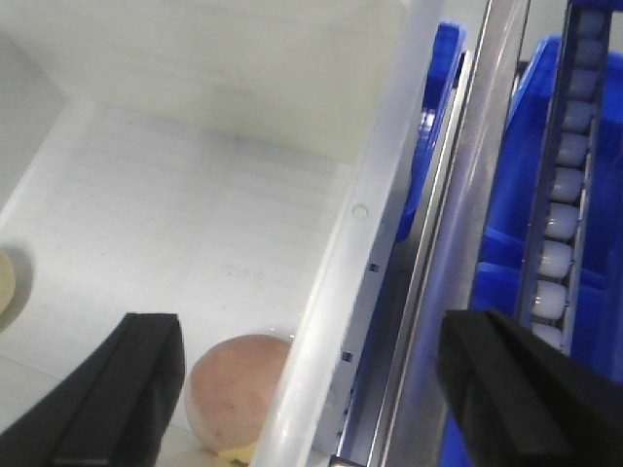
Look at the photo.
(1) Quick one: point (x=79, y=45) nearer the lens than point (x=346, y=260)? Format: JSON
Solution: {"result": false}
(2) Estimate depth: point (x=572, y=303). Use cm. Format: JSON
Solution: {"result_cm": 38.2}
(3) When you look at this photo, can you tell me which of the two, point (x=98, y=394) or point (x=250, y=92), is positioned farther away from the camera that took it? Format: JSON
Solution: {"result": "point (x=250, y=92)"}
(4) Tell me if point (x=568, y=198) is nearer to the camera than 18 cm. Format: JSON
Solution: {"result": false}
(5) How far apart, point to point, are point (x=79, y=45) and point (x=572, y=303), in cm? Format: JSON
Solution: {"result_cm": 45.0}
